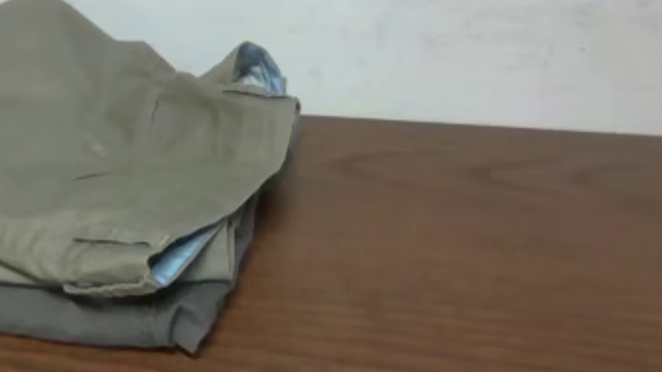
Operator: How far do you reckon the surface at (201, 63) is from the surface at (89, 225)?
Robot: 0.312 metres
Operator: From where the camera stands, is the surface at (201, 63) or the surface at (398, 254) closer?
Robot: The surface at (398, 254)
Operator: The surface at (398, 254) from the surface at (592, 315), distance?
Robot: 0.125 metres
